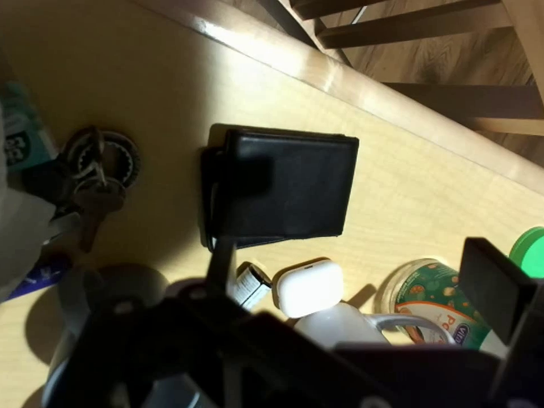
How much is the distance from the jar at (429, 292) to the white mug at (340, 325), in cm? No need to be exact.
9 centimetres
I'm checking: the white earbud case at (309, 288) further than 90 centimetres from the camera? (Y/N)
N
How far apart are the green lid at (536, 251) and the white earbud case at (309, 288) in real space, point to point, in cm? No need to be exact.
27 centimetres
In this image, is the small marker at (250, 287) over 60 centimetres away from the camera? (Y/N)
N
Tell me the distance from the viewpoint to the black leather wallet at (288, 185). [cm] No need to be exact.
30 centimetres
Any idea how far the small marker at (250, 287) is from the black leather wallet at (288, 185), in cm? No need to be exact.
9 centimetres
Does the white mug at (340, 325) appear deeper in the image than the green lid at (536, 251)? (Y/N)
N
